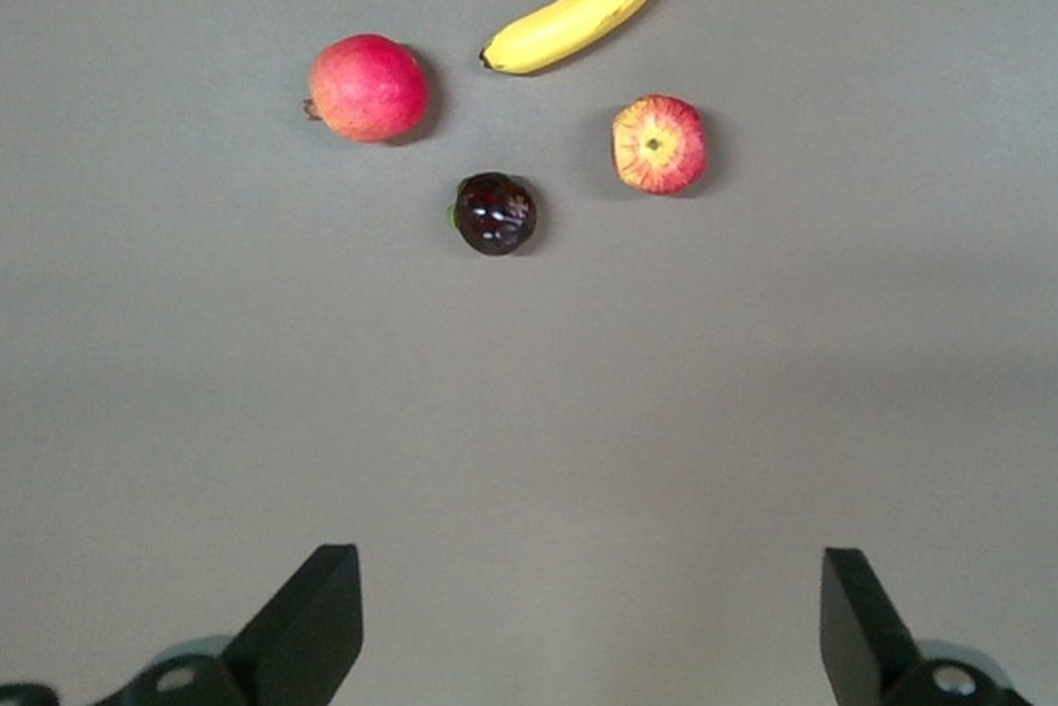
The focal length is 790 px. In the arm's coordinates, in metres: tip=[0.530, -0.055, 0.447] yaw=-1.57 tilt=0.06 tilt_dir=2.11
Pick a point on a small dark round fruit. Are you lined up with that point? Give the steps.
Small dark round fruit: at (496, 211)
Going straight down, the gripper lands at: (659, 301)
Error right in the picture ≈ -0.113 m
Error up in the picture ≈ 0.073 m
Picture right, in the arm's axes = (cos(yaw), sin(yaw)) = (cos(-1.57), sin(-1.57)) = (0.001, -1.000)
Picture up, in the arm's axes = (-sin(yaw), cos(yaw)) = (1.000, 0.001)
Move = error right × picture right + error up × picture up = -0.113 × (0.001, -1.000) + 0.073 × (1.000, 0.001) = (0.073, 0.113) m
Goal = tip + move = (0.530, -0.055) + (0.073, 0.113) = (0.603, 0.058) m
Length of the move = √(0.073² + 0.113²) = 0.135 m
Lined up (within 0.02 m)? 0.135 ≥ 0.02, so no
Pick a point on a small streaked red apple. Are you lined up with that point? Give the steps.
Small streaked red apple: at (658, 136)
Going straight down, the gripper lands at: (659, 301)
Error right in the picture ≈ 0.004 m
Error up in the picture ≈ 0.122 m
Picture right, in the arm's axes = (cos(yaw), sin(yaw)) = (cos(-1.57), sin(-1.57)) = (0.001, -1.000)
Picture up, in the arm's axes = (-sin(yaw), cos(yaw)) = (1.000, 0.001)
Move = error right × picture right + error up × picture up = 0.004 × (0.001, -1.000) + 0.122 × (1.000, 0.001) = (0.122, -0.004) m
Goal = tip + move = (0.530, -0.055) + (0.122, -0.004) = (0.652, -0.059) m
Length of the move = √(0.122² + (-0.004)²) = 0.122 m
Lined up (within 0.02 m)? 0.122 ≥ 0.02, so no
